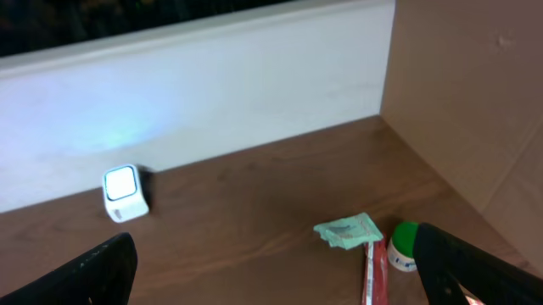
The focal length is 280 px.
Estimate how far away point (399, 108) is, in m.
0.81
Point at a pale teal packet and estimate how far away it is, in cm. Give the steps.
Pixel: (351, 231)
Endpoints: (323, 239), (375, 226)
Size in the image = √((375 − 323)² + (239 − 226)²) = 54 px
Physical size ≈ 11.8 cm
Depth = focal length × physical size / size in the image = 280 × 11.8 / 54 = 61.2 cm
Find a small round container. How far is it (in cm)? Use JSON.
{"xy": [402, 241], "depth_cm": 51.6}
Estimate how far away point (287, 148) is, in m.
0.85
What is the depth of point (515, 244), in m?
0.56
